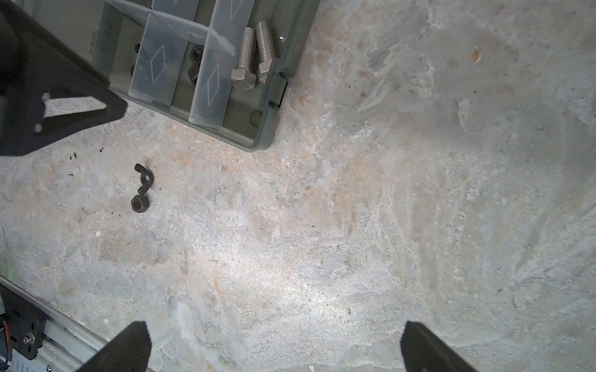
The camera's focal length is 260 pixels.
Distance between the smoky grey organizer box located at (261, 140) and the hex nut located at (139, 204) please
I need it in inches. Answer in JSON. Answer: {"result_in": 7}
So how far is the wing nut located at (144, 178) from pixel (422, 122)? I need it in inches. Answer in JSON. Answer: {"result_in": 12}
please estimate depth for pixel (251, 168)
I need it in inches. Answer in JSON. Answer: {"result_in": 11}
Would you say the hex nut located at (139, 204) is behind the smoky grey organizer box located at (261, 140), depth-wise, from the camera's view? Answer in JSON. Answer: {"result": true}
